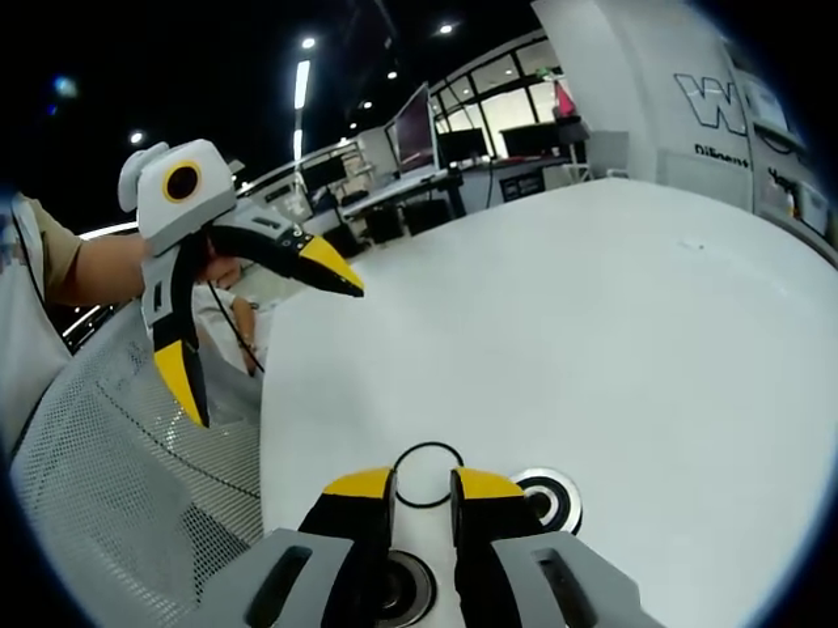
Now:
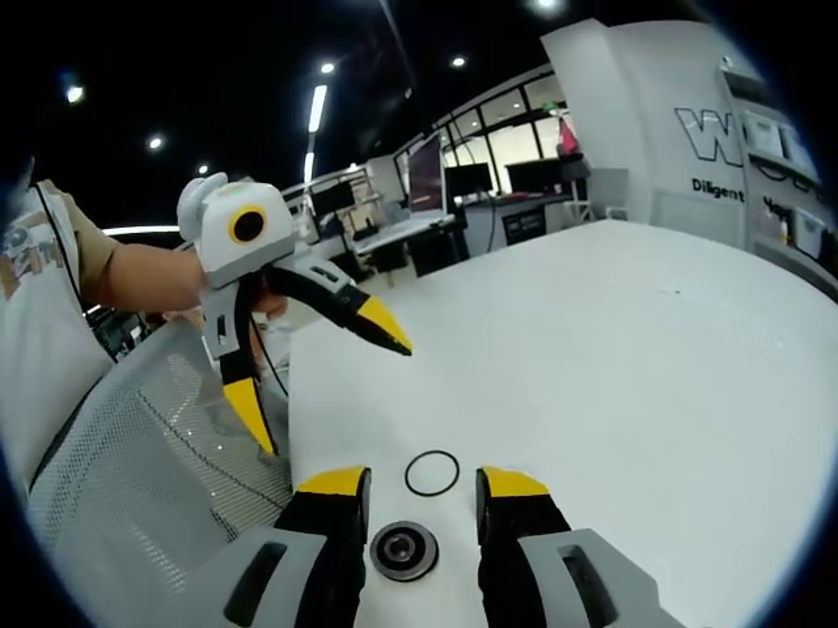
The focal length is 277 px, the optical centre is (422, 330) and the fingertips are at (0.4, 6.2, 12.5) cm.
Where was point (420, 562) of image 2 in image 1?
[411, 609]
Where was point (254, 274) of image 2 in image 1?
[195, 235]
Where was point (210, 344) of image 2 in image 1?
[147, 315]
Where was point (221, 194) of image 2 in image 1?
[159, 158]
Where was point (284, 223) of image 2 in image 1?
[221, 176]
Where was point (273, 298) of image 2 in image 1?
[221, 262]
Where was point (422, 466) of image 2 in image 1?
[415, 460]
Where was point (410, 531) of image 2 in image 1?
[396, 569]
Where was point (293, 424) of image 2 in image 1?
[264, 407]
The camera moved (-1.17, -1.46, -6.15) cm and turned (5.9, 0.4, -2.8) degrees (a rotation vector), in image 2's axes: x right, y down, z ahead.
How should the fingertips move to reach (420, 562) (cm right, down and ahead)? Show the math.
Same point in image 1: (411, 609)
Lens distortion: too large to triangulate
Depth ~ 12.1 cm
Right of the camera ~ -0.1 cm
Down from the camera ~ 13.8 cm
From the fingertips = (right, down, depth) - fingertips = (-0.1, 13.8, 12.1) - (0.4, 6.2, 12.5) = (-0.5, 7.6, -0.4) cm
Would closing now pinch that exact spot? no
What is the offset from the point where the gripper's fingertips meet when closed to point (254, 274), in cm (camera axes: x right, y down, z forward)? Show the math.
Same point in image 1: (195, 235)
Lens distortion: too large to triangulate
Depth ~ 18.7 cm
Right of the camera ~ -13.3 cm
Down from the camera ~ -4.5 cm
From the fingertips = (right, down, depth) - fingertips = (-13.3, -4.5, 18.7) - (0.4, 6.2, 12.5) = (-13.7, -10.7, 6.2) cm
Would closing now pinch that exact spot? no
